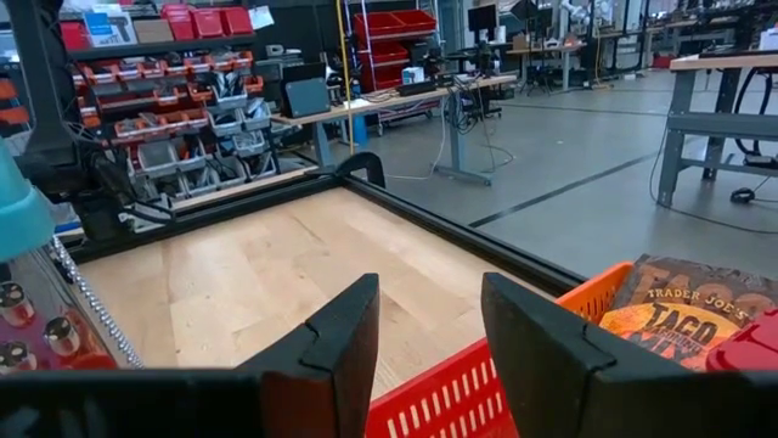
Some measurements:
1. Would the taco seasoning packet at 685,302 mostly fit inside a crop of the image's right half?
yes
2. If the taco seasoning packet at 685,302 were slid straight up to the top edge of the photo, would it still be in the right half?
yes
